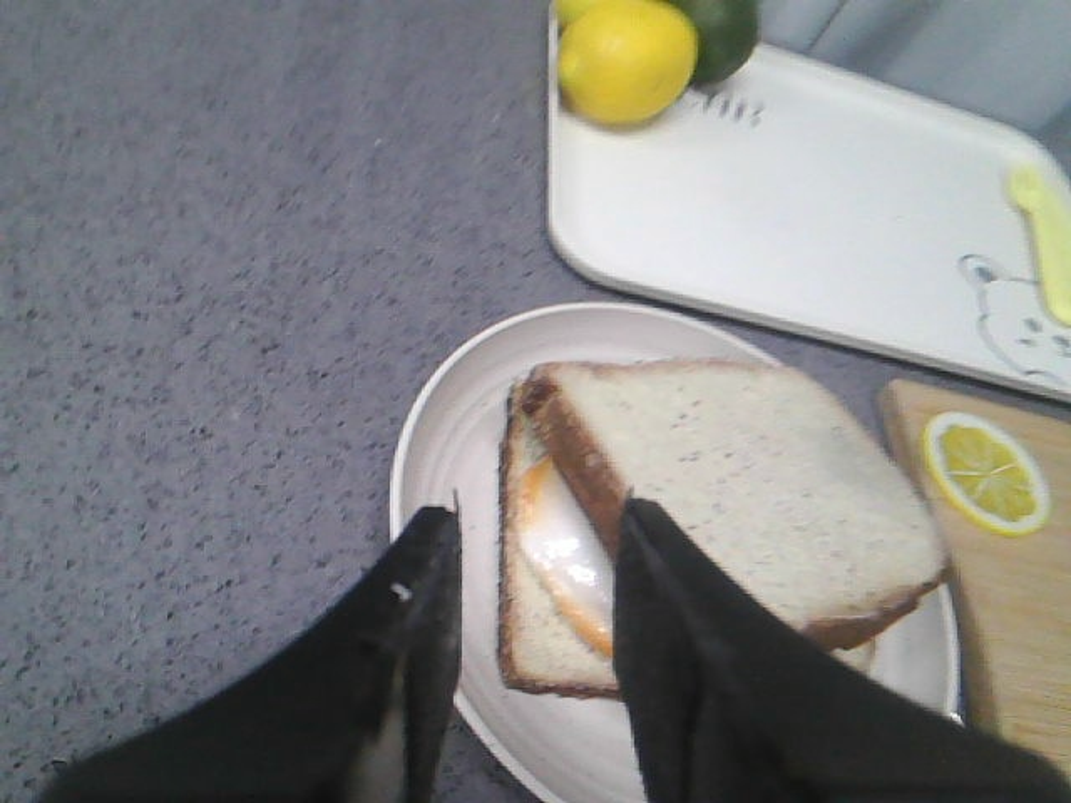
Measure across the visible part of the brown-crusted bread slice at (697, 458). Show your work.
True span ≈ 15.3 cm
Endpoints: (526, 383), (944, 568)
Span in pixels = √((944 − 526)² + (568 − 383)²) = 457 px
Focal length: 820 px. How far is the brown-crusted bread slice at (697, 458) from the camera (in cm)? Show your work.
Distance from the camera = focal length × true span / span in pixels = 820 × 15.3 / 457 = 27.5 cm
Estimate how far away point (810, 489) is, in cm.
27.8
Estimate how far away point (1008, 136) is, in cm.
58.4
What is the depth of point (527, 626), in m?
0.247
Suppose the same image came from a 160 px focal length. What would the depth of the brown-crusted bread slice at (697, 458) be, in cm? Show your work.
Distance from the camera = focal length × true span / span in pixels = 160 × 15.3 / 457 = 5.4 cm
